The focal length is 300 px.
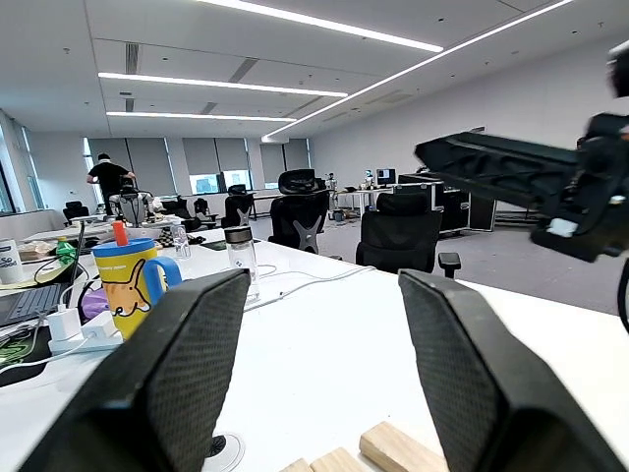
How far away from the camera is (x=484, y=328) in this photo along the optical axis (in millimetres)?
61

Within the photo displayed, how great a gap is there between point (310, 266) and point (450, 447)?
2.975 ft

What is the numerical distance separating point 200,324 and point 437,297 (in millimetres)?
56

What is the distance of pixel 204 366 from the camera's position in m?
0.070

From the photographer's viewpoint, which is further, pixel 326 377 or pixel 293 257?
pixel 293 257

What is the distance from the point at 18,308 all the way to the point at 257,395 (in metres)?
0.827

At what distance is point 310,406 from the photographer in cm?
37.1

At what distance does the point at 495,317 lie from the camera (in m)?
0.064

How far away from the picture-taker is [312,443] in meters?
0.318

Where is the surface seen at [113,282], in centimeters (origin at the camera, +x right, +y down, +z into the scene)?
(-30.7, 3.8, 44.2)

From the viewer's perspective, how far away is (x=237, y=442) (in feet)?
1.071

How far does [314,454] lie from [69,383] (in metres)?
0.423

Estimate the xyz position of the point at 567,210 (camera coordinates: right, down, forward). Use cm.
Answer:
(11.9, -2.2, 14.4)

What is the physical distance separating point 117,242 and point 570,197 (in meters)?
0.526

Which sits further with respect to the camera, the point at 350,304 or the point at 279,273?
the point at 279,273

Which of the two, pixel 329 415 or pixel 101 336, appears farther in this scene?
pixel 101 336

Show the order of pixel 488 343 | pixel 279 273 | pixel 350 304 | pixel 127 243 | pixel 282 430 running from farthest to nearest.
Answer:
pixel 279 273
pixel 350 304
pixel 127 243
pixel 282 430
pixel 488 343

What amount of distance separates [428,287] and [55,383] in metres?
0.629

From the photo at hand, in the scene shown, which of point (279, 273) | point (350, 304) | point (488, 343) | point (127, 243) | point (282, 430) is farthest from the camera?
point (279, 273)

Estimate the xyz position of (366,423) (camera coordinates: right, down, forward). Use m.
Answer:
(0.052, 0.189, 0.338)

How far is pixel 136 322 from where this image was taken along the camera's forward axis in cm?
46.3

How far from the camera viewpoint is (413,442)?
29.2cm

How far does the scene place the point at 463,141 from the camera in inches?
6.87
